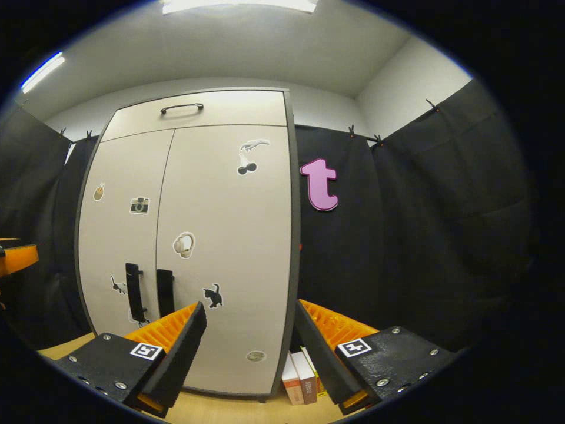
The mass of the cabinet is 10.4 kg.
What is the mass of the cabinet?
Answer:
10.4 kg
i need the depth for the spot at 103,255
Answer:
Approximately 26.1 centimeters
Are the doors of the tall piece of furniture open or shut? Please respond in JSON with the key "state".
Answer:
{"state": "shut"}
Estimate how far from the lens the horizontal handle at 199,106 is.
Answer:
Approximately 37.8 centimeters
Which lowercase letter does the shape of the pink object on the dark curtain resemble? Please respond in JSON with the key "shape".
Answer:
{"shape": "t"}
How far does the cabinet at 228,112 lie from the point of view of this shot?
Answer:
Approximately 39.6 centimeters
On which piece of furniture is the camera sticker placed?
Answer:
On the cabinet
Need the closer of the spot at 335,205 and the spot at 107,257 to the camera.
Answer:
The spot at 107,257
